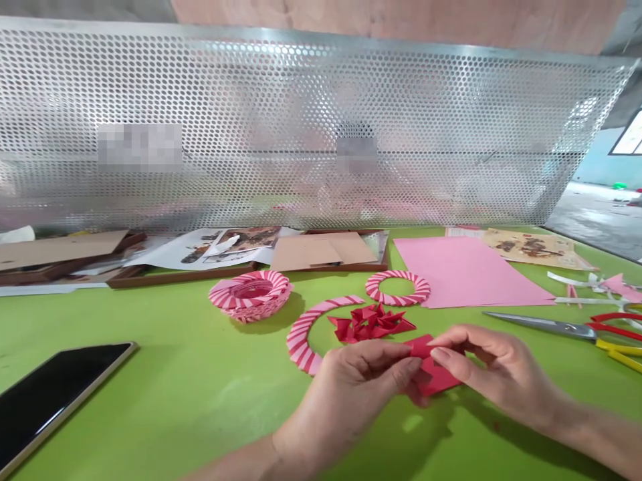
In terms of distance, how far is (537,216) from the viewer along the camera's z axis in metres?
0.508

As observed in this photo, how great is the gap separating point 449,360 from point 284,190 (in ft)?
3.572

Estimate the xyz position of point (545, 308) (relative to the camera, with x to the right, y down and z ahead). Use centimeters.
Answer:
(33.0, 13.7, 24.4)

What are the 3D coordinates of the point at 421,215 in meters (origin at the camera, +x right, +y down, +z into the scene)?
(0.368, -0.127, 0.715)

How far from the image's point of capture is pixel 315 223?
0.691 m

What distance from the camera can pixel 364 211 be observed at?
782 millimetres

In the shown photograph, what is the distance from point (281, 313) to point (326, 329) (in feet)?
0.260

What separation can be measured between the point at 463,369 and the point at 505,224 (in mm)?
677

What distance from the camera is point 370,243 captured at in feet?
1.610

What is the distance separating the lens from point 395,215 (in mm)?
736

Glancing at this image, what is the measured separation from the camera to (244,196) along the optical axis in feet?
3.418

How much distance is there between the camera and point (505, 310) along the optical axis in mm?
256

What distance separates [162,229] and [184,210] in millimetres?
158

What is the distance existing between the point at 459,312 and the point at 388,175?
0.934 metres

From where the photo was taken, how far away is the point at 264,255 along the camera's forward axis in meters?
0.485

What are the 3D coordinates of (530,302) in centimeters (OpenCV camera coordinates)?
(31.8, 13.0, 25.8)

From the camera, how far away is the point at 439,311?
280mm

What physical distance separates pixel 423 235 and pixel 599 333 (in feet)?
1.306
